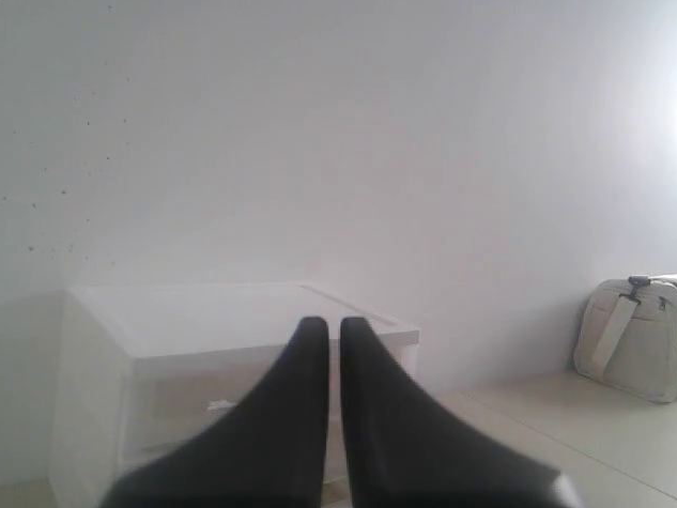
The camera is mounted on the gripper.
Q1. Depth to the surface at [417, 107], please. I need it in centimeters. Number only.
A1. 77.6

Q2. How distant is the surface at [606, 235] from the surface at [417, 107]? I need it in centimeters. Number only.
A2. 58.4

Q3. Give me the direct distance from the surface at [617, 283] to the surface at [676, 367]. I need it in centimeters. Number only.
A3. 18.5

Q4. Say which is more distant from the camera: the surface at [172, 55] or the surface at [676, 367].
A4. surface at [676, 367]

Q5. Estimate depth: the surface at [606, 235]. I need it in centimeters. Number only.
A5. 111.2

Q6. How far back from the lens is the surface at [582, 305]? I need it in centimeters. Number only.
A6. 112.3

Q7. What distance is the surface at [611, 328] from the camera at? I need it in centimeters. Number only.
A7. 109.0

